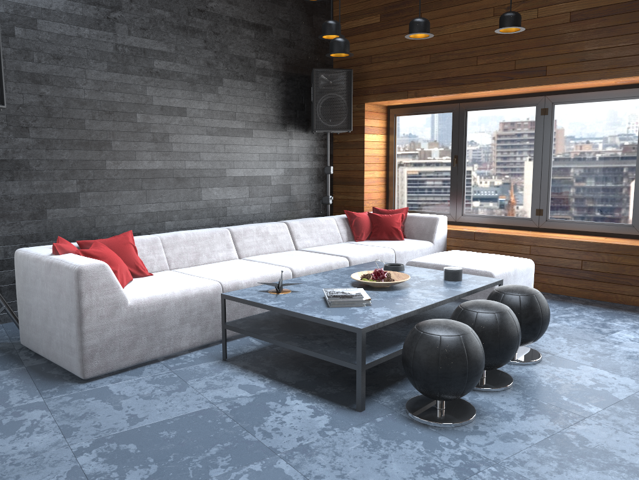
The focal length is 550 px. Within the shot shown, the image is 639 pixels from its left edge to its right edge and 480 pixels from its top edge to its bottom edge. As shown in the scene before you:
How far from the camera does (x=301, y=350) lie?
9.91 ft

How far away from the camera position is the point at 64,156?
4.56m

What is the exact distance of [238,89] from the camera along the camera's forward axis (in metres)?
5.82

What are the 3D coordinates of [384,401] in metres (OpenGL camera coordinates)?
(0.34, -0.85, -2.89)

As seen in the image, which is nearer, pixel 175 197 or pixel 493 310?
pixel 493 310

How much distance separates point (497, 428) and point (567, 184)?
370cm

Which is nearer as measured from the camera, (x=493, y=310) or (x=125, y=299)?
(x=493, y=310)

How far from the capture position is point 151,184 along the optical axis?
5168 millimetres

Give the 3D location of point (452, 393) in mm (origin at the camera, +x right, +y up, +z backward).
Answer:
(625, -724, -2595)

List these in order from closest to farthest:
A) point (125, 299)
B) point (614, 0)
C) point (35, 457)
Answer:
point (35, 457) → point (125, 299) → point (614, 0)

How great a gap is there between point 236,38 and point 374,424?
14.5 ft

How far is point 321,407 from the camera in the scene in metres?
2.82

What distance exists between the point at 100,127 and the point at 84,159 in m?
0.31

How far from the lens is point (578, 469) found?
2248 millimetres

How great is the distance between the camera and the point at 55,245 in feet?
11.0

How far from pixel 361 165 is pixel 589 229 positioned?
2.62 metres

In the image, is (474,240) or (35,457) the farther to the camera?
(474,240)

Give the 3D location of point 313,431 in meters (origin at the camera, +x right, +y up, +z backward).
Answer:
(-0.03, -0.89, -2.57)

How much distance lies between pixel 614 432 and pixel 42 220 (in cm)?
421

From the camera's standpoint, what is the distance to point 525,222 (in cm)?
589

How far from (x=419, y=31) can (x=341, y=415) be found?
108 inches

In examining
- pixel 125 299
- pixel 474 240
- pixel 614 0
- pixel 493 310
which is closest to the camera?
pixel 493 310

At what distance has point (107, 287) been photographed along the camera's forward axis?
317cm
